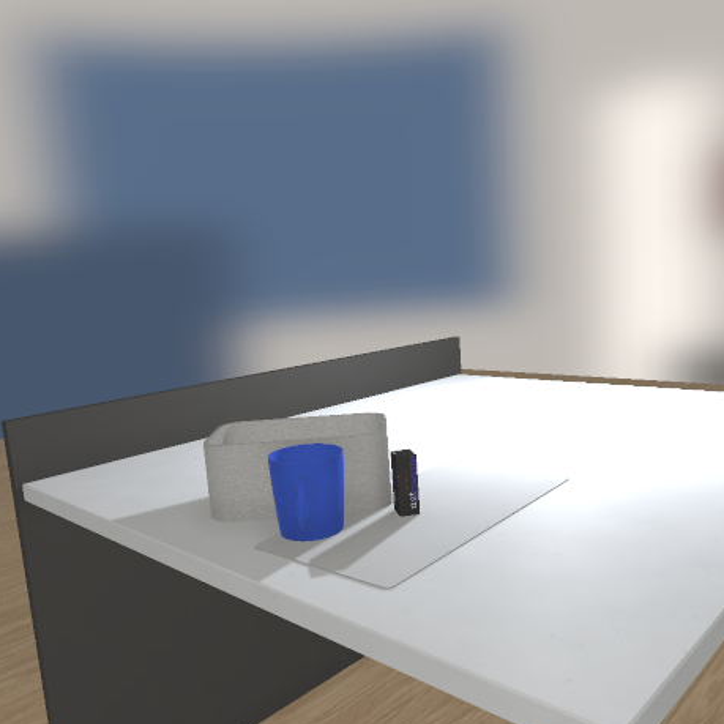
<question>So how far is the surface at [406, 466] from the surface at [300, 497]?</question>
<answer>6.0 inches</answer>
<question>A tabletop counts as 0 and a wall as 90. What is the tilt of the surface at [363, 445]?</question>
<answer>90°</answer>
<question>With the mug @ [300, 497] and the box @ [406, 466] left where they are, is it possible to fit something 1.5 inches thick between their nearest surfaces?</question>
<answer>Yes</answer>
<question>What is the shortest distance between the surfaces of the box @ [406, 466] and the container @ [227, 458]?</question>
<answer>0.6 inches</answer>
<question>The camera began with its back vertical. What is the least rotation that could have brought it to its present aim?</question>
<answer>7°</answer>
